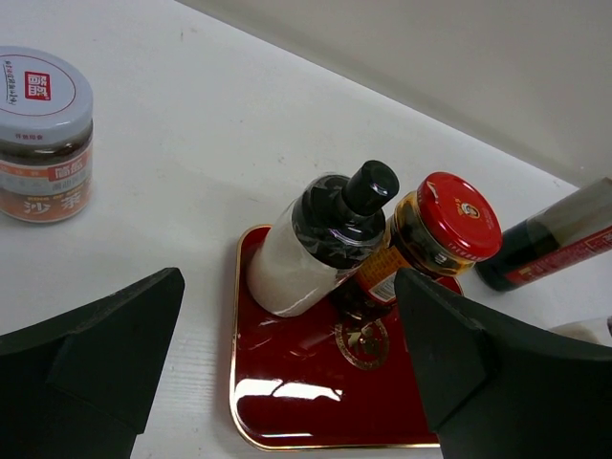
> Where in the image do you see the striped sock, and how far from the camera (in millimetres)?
I can't tell, because I don't see any striped sock.
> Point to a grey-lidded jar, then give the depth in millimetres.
(43, 135), 191 mm
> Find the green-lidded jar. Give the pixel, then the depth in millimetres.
I don't see a green-lidded jar.
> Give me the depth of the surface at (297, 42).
535 mm
